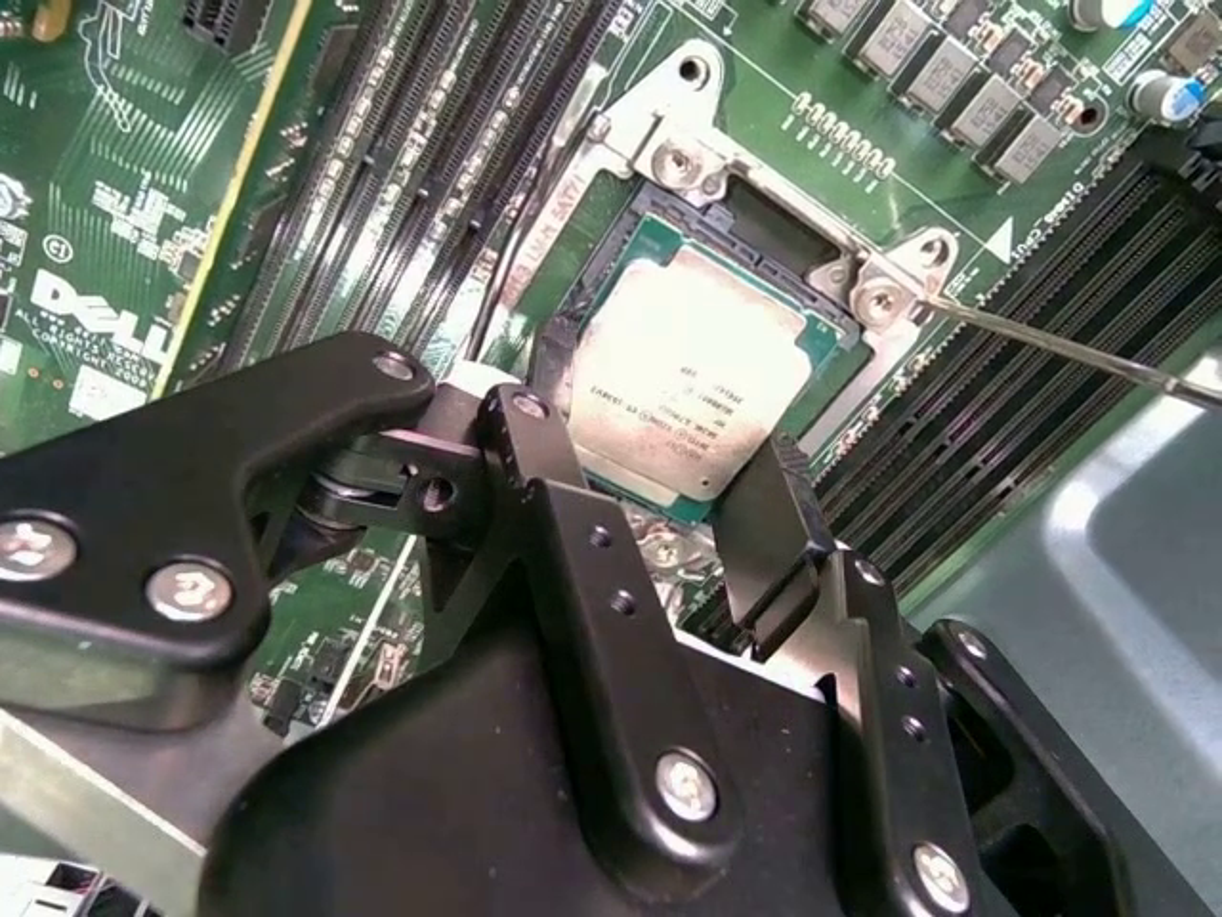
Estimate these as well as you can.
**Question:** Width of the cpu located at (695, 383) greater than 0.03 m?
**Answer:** Yes.

